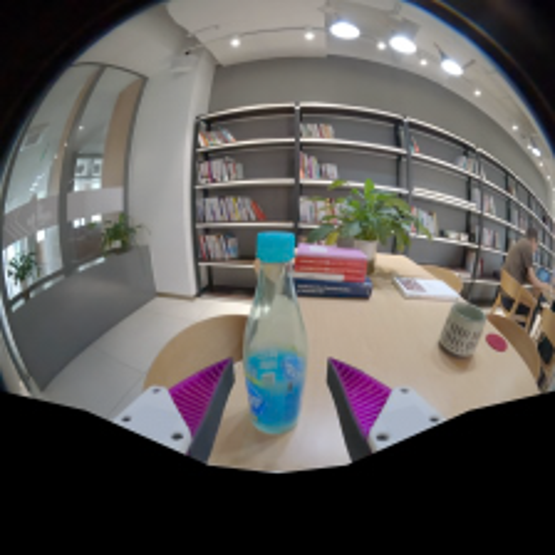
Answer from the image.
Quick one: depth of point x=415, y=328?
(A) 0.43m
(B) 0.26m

(A) 0.43m

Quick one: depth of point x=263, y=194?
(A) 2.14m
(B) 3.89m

(A) 2.14m

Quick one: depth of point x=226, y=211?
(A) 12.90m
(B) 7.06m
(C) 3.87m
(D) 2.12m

(D) 2.12m

